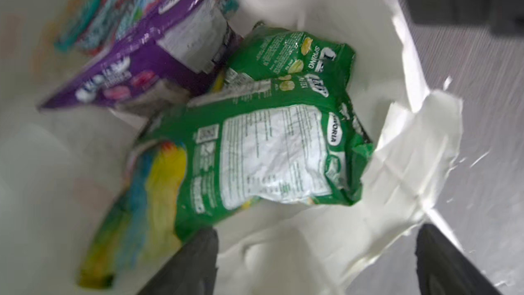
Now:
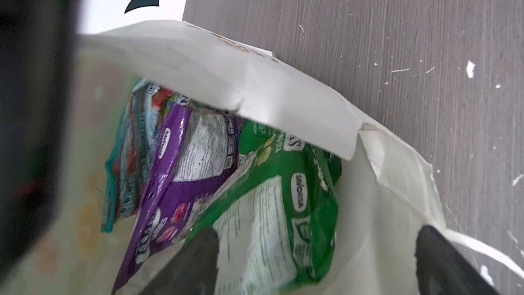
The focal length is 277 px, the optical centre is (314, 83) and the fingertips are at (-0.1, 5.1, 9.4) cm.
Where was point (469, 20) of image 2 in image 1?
[457, 49]
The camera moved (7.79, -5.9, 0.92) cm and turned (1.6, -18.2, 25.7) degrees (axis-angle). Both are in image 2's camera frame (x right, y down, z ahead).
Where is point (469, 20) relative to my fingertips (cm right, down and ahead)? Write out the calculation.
In image 1: (457, 49)
Lens distortion: small
Without the rotation = (457, 49) rotated by (-1.6, 18.2, -25.7) degrees = (552, -46)
Parallax in x = 552 - 469 = 83 px
Pixels from centre = 552 - 314 = 238 px
Depth = (focal length * move right - pixels from centre * move ahead) / parallax = (277 * 7.79 - 238 * 0.92) / 83 = (2157.83 - 218.96) / 83 = 1938.87 / 83 = 23.4 cm
Right of the camera ≈ 13.1 cm
Down from the camera ≈ -5.0 cm
From the fingertips = (right, down, depth) - fingertips = (13.1, -5.0, 23.4) - (-0.1, 5.1, 9.4) = (13.2, -10.1, 14.0) cm
Is that point where the fingertips would close? no
